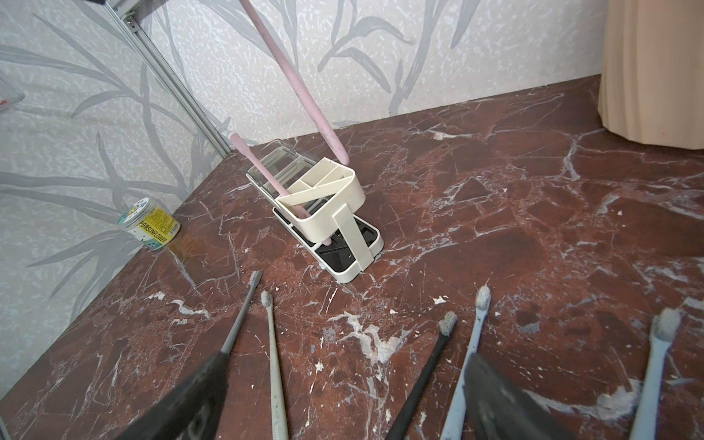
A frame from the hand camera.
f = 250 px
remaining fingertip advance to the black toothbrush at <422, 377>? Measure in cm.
7.7
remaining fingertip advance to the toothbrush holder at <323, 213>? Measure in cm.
16.5
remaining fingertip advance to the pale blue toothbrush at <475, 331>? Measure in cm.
9.8
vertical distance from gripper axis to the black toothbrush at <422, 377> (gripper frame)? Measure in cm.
12.6 down
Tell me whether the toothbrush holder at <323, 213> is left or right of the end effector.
left
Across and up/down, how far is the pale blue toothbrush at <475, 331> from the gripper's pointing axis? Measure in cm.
11.9 to the right / 9.6 down
